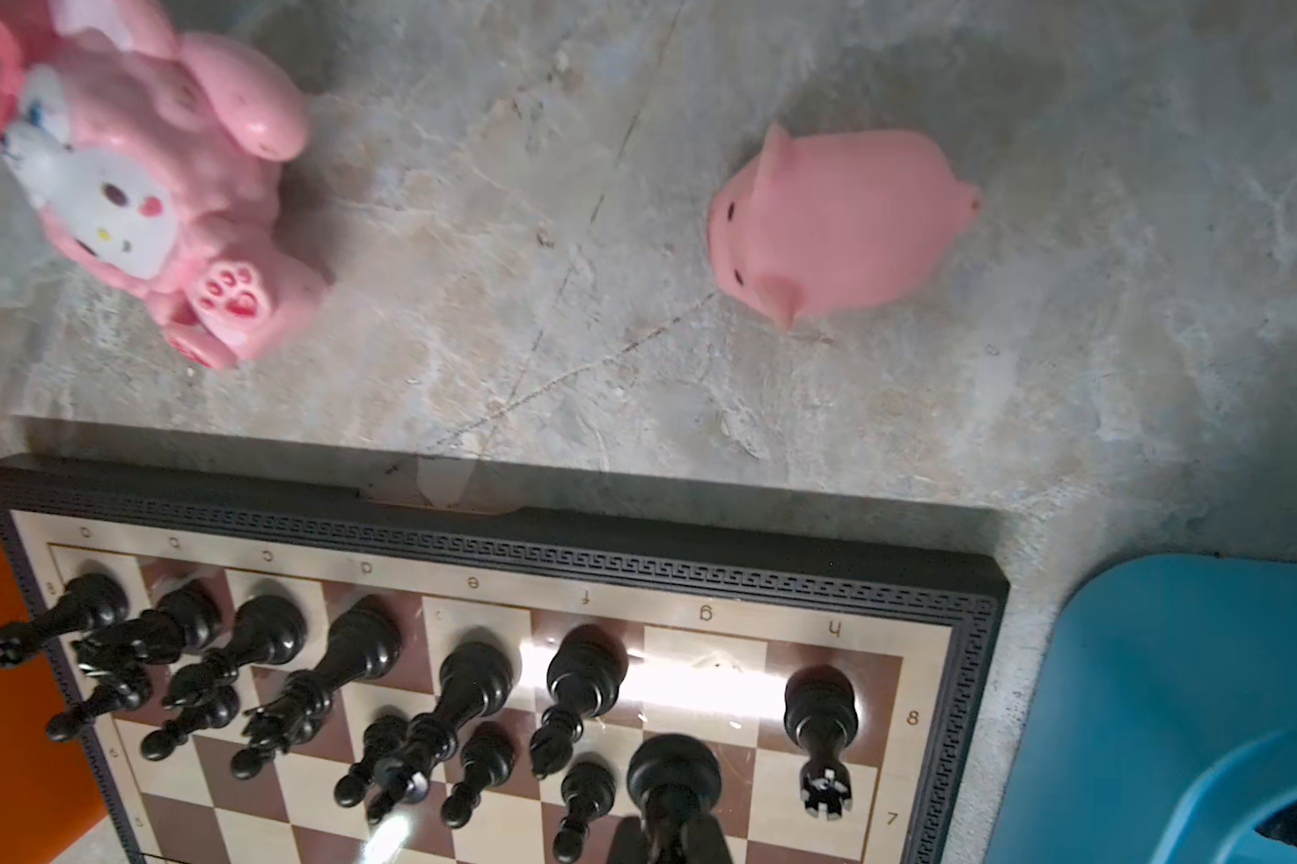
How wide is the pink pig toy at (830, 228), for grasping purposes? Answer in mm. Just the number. 37
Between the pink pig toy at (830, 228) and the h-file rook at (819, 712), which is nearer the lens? pink pig toy
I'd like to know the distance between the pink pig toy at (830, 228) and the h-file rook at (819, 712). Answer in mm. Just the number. 99
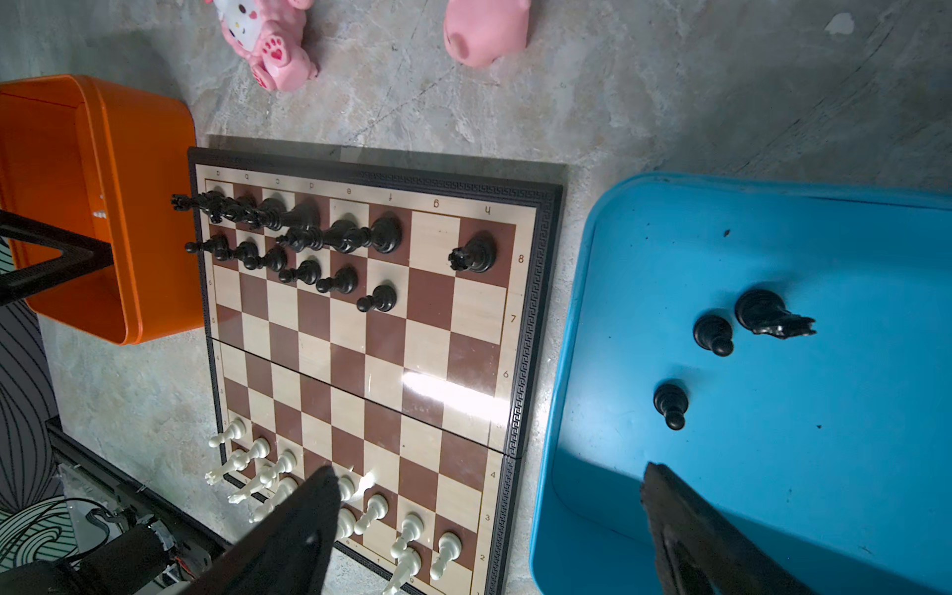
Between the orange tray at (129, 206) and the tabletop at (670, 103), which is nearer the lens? tabletop
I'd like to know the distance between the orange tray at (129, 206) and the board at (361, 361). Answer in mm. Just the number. 201
